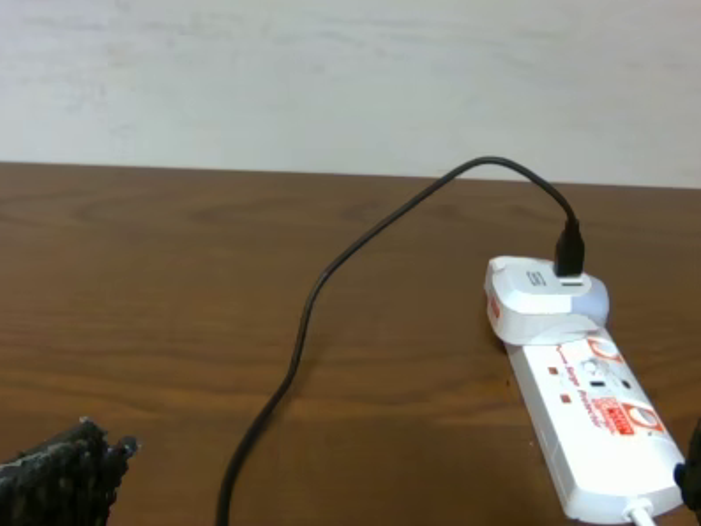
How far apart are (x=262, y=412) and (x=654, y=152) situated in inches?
20.21

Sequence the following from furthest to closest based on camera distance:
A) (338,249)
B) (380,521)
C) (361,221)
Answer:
(361,221) > (338,249) > (380,521)

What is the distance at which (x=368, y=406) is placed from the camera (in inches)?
12.93

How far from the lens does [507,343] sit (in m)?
0.345

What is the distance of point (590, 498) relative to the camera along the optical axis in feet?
0.838

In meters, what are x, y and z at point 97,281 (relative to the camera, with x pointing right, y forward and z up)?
(-0.186, 0.435, -0.014)

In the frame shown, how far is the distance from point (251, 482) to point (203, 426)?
1.89 inches

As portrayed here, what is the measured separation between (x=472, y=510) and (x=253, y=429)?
0.122 metres

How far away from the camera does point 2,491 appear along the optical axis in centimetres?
7.5

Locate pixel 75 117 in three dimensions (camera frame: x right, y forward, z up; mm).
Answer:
(-277, 595, 147)

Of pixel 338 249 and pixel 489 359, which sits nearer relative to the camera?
pixel 489 359

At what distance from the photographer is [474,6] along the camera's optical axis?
532mm

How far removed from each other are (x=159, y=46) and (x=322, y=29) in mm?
156

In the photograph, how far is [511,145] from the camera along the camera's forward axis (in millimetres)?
602

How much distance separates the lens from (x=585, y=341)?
0.337 m

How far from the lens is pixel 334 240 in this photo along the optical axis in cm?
49.2

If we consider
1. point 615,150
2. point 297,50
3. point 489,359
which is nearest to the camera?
point 489,359

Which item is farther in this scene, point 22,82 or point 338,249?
point 22,82

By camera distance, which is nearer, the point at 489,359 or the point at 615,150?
the point at 489,359

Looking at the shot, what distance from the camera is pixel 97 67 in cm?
56.8

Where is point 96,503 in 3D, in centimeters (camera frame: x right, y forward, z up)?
(-4.0, 9.2, -3.8)

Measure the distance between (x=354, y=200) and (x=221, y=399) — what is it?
276mm

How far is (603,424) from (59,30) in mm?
568
